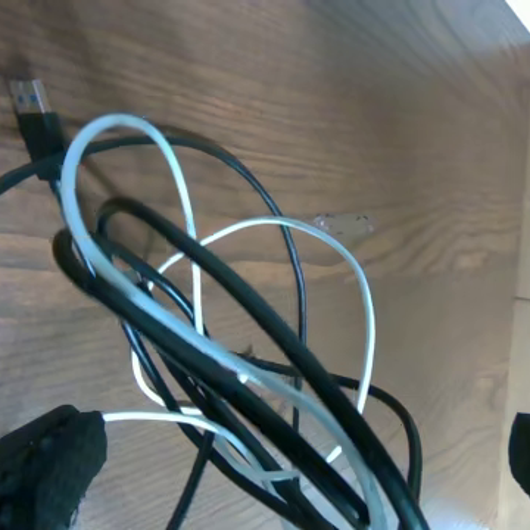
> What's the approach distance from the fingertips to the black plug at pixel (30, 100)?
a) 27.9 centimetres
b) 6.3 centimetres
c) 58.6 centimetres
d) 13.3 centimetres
d
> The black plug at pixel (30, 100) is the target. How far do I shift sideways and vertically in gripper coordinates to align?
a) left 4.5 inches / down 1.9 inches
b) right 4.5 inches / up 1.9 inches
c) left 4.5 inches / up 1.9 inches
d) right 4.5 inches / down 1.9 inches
c
